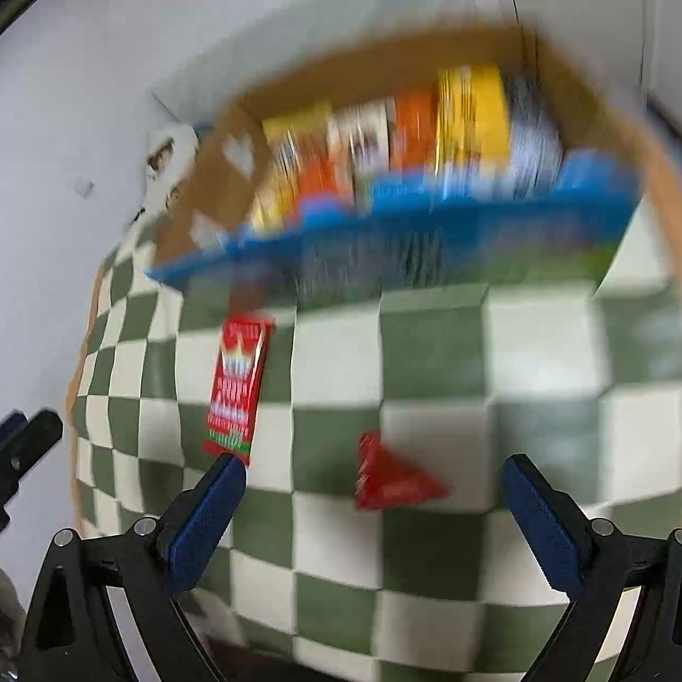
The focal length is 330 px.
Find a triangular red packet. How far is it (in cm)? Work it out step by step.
Location: (391, 477)
Endpoints: (358, 470), (439, 478)
Size in the image = sqrt((439 - 358)^2 + (478 - 470)^2) = 81 px
Actual size ≈ 5.5 cm
Depth = focal length * actual size / size in the image = 330 * 5.5 / 81 = 22.4 cm
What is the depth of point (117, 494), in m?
0.339
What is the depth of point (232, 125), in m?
0.263
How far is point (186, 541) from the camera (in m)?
0.064
